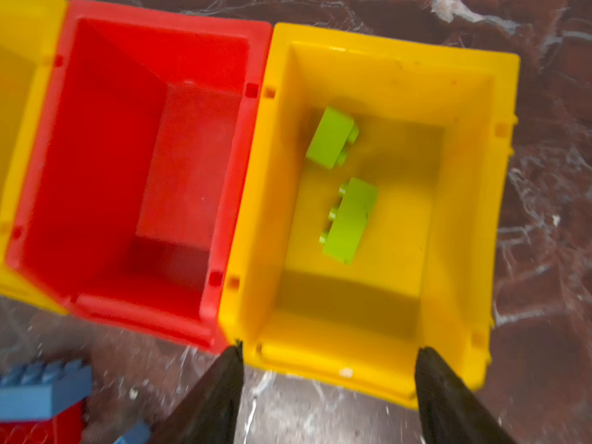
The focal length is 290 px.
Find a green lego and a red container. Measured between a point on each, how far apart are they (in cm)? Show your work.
Green lego: pixel (349, 216), depth ≈ 17.7 cm
Red container: pixel (130, 205), depth ≈ 21.6 cm
Difference across the image ≈ 16.0 cm
Depth difference = 21.6 − 17.7 = 3.9 cm
Straight-line distance = √(difference across the image² + depth difference²) = √(16.0² + 3.9²) = 16.5 cm
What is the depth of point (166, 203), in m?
0.23
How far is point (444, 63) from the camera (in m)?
0.14
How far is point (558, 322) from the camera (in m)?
0.19
